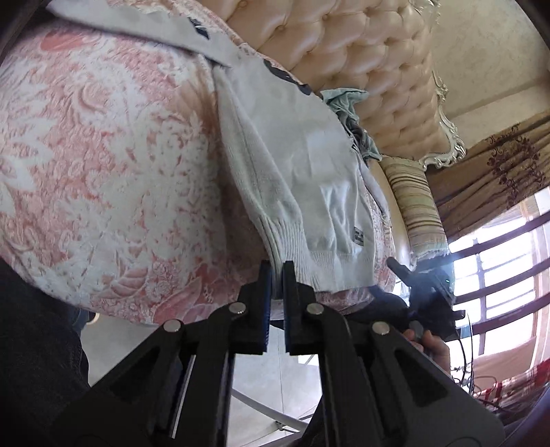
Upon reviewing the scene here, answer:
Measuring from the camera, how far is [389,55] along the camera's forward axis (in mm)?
489

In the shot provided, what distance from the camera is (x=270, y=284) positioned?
101 mm

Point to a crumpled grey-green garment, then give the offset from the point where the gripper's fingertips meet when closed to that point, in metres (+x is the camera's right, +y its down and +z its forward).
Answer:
[347,103], offset (0.236, -0.420, 0.477)

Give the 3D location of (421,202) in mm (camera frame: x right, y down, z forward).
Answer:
(682, -79, 835)

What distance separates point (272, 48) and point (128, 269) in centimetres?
63.2

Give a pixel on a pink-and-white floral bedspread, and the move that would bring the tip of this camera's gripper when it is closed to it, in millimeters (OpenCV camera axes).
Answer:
(103,172), offset (-109, -64, -32)

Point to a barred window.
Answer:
[498, 268]

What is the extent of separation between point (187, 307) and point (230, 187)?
0.106 metres

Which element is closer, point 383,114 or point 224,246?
point 224,246

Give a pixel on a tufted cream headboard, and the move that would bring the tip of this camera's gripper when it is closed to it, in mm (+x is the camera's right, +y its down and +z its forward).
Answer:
(361, 62), offset (278, -551, 389)

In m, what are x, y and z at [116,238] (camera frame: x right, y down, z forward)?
(-0.099, 0.012, 0.103)

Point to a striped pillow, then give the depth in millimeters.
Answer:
(416, 206), 822 millimeters

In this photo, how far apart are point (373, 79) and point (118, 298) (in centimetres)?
85.6

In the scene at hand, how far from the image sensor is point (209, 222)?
16.3cm

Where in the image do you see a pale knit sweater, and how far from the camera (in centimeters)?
(303, 193), 23.9 centimeters

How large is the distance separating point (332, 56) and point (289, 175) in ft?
1.785

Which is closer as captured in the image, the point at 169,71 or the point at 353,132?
the point at 169,71

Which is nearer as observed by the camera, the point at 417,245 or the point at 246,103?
the point at 246,103

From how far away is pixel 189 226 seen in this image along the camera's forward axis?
148mm

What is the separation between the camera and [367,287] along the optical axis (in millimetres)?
280

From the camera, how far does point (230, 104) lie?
0.178 metres

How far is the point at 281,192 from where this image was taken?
0.150 m

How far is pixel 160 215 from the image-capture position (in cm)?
13.0
